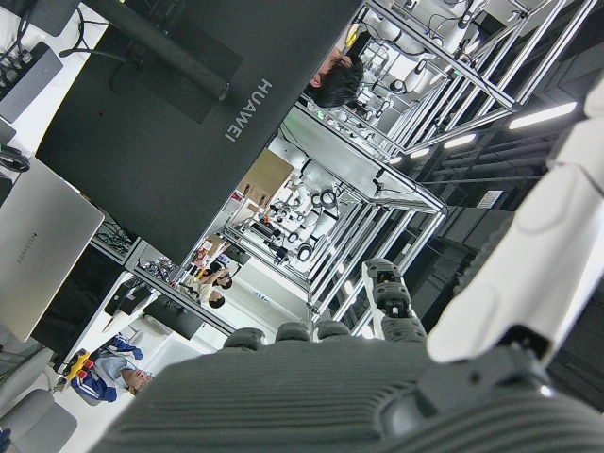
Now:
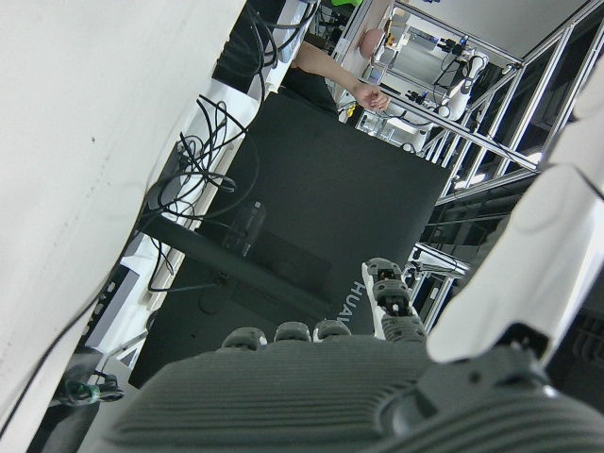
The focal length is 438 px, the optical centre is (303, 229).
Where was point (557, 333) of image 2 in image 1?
on the gripper
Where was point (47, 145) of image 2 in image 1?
out of view
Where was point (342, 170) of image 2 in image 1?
out of view
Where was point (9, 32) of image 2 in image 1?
out of view
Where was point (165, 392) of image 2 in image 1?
on the gripper
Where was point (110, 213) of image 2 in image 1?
out of view
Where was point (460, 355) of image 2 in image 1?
on the gripper
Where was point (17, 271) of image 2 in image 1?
out of view
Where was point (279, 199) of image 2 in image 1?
out of view
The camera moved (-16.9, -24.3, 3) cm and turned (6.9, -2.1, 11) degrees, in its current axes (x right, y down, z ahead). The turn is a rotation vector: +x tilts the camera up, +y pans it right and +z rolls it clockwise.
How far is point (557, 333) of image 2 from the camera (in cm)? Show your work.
Same point in image 1: it moves with the camera, so can't triangulate
Depth: about 8.0 cm
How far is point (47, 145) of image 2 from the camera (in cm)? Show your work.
Same point in image 1: out of view, so can't triangulate
Depth: about 26.1 cm
